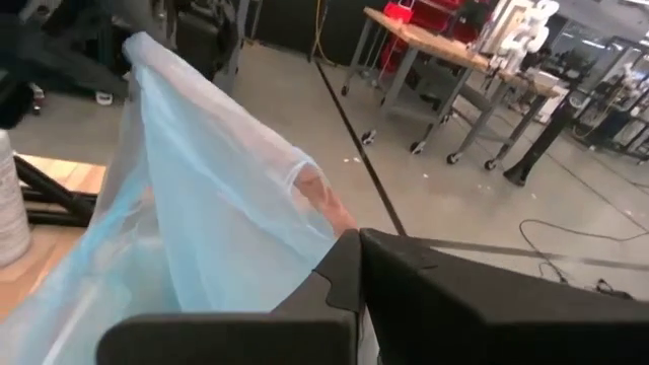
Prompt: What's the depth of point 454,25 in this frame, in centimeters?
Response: Around 389.1 centimeters.

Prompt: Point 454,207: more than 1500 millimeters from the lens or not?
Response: Yes.

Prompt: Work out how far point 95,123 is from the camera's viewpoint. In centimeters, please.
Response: Around 210.3 centimeters.

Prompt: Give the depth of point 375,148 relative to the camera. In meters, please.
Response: Around 3.142 meters.

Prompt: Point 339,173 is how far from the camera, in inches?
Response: Around 100.7 inches.

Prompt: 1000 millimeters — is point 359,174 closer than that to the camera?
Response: No.

